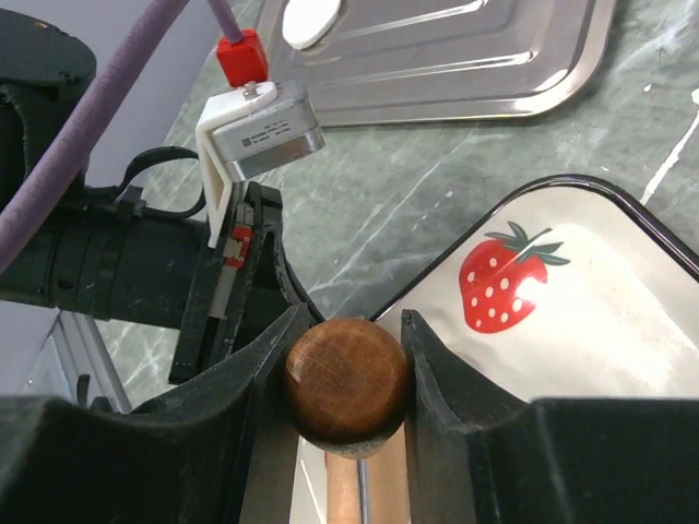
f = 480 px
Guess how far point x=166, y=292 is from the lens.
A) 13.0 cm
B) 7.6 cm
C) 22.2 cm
C
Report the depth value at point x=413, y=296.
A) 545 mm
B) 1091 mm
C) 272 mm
C
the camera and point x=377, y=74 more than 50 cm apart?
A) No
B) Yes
A
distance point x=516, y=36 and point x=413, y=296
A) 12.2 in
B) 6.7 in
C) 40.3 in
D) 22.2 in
B
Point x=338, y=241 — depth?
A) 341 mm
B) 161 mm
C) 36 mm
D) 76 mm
A
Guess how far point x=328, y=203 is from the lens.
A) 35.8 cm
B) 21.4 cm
A
